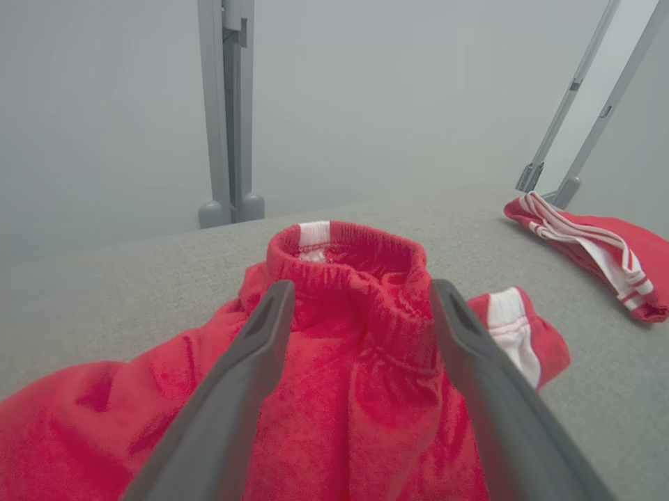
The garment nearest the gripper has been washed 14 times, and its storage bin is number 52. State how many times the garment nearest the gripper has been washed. The garment nearest the gripper has been washed 14 times.
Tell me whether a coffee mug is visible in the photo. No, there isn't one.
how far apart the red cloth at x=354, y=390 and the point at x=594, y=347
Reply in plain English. Somewhere around 210 millimeters.
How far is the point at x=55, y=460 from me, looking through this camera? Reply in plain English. The camera is 118 millimeters from the point at x=55, y=460.
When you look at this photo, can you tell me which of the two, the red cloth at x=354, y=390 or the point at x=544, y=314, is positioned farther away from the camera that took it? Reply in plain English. The point at x=544, y=314, by depth.
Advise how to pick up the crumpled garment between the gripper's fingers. Pinch a raised fold and lift slowly.
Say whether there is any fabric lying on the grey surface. Yes, there is fabric lying on the grey surface.
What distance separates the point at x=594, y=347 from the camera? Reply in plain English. The camera is 227 millimeters from the point at x=594, y=347.
